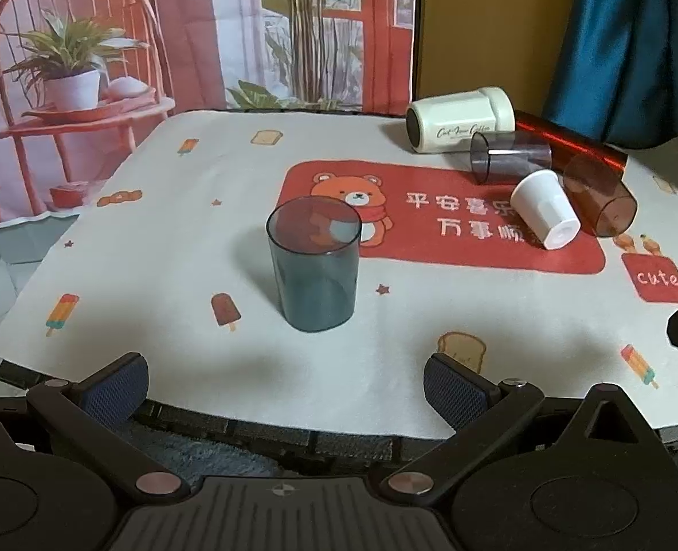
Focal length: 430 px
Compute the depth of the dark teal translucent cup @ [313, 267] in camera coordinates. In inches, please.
It's roughly 11.6 inches from the lens.
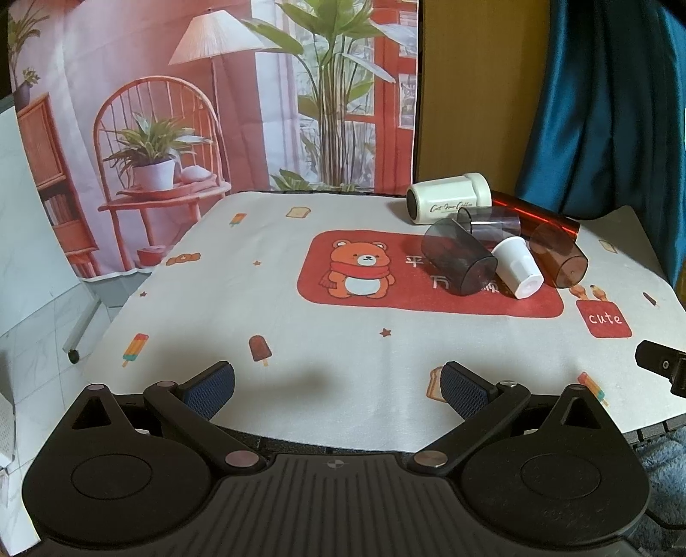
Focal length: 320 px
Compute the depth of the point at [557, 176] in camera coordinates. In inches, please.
It's roughly 20.9 inches from the lens.
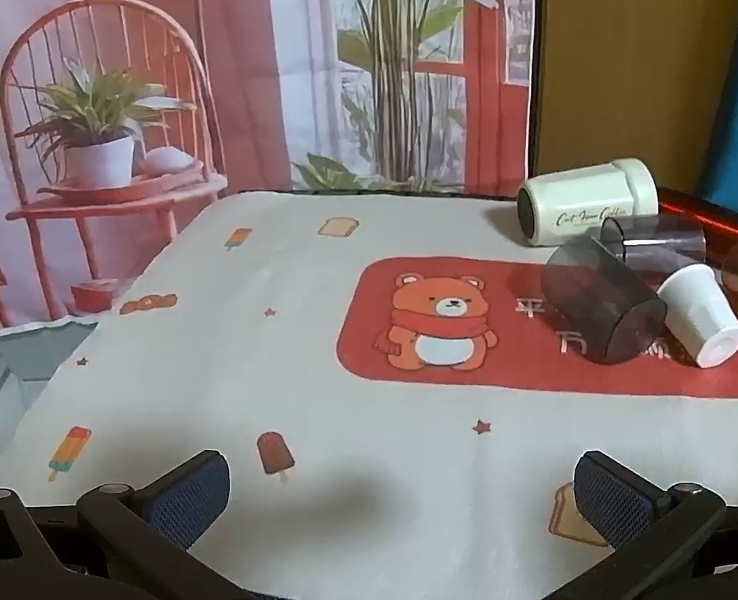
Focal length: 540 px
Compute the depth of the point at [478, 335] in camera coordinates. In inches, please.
It's roughly 16.9 inches from the lens.
